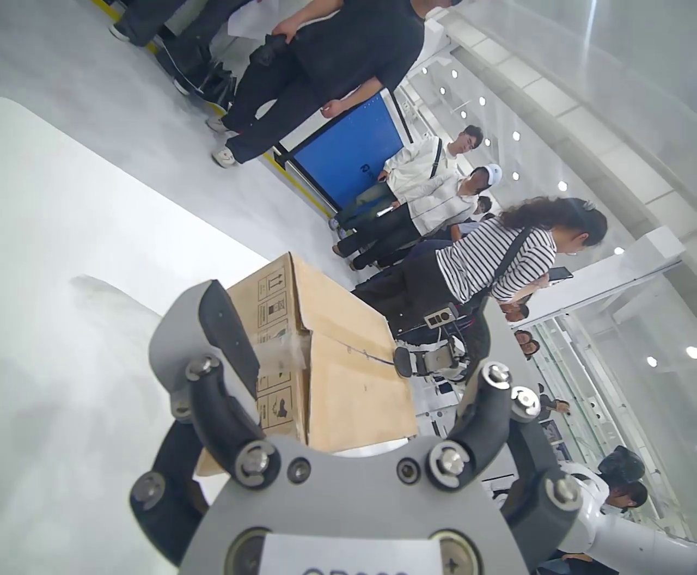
- How far is point (164,209) to point (152,313)?
A. 7.0 inches
B. 12.7 inches
- A
- How far is point (237,377) to point (292,226)?
A. 84.3 inches
B. 38.7 inches
- A
- How far is point (322,36) to point (187,33)?
A. 122.9 inches
B. 227.3 inches
C. 66.4 inches
D. 35.9 inches
- D
- Need the farther of point (322,36) and point (292,226) from the camera.
A. point (292,226)
B. point (322,36)
- A
